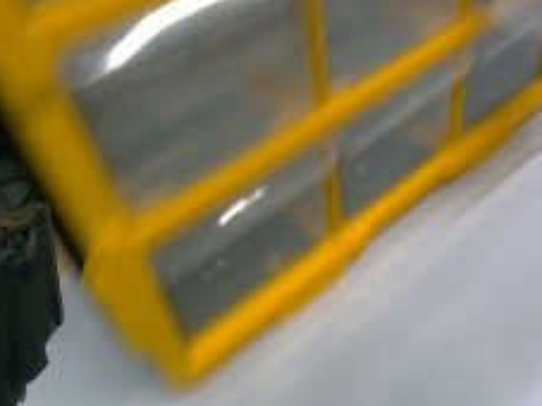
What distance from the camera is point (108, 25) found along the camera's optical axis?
18.0cm

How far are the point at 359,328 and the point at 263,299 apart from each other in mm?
59

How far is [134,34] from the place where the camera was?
188 mm

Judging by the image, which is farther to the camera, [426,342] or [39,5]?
[426,342]

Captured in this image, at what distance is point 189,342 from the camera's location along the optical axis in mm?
281

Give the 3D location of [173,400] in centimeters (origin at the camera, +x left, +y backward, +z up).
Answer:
(5.5, -29.0, -11.1)

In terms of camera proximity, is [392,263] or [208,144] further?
[392,263]

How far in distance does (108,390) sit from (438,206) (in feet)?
0.821

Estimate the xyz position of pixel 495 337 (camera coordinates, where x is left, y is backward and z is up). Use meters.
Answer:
(-0.126, -0.290, -0.076)

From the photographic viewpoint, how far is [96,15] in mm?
176

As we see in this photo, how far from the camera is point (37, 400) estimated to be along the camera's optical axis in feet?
0.984

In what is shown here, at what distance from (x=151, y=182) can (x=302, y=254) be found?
0.128 m

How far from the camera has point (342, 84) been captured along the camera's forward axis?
27.7 centimetres

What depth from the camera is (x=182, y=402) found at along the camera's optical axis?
287mm

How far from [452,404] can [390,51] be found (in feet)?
0.629

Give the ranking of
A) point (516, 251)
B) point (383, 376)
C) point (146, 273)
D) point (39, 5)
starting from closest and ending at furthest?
point (39, 5) → point (146, 273) → point (383, 376) → point (516, 251)

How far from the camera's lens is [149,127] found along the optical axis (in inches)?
8.48

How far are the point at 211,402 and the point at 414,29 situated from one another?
9.38 inches

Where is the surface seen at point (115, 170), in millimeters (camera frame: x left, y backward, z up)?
(64, -212, 13)

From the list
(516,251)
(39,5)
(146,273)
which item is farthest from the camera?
(516,251)

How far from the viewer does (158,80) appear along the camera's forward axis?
21.0cm

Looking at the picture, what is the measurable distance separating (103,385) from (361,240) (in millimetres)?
181

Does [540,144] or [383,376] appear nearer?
[383,376]
